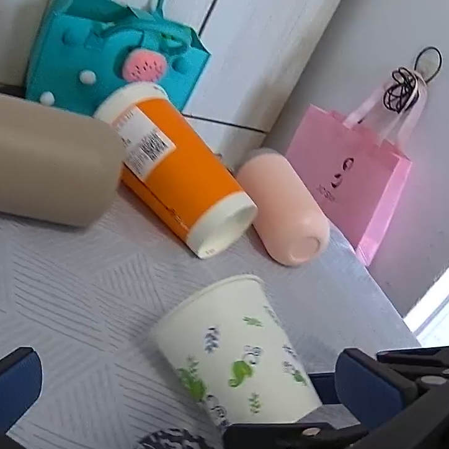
Operator: If a hand at the photo's centre retreats from the teal bag seen at x=90, y=36, does it go left or right?
Robot: Right.
Operator: Suppose someone mistakenly exchanged the positions of the orange cup seen at x=172, y=170 and the pink cup seen at x=289, y=223. Would the pink cup seen at x=289, y=223 end up on the left or right of the orange cup seen at x=172, y=170 from this camera's view?
Robot: Left.
Operator: To centre the pink bag seen at x=351, y=164 in the photo, should the camera be panned left or right?
Robot: Right.
Operator: Suppose something hits the pink cup seen at x=289, y=223 on the side next to the orange cup seen at x=172, y=170. Does the pink cup seen at x=289, y=223 move left or right in the image?
Robot: Right.
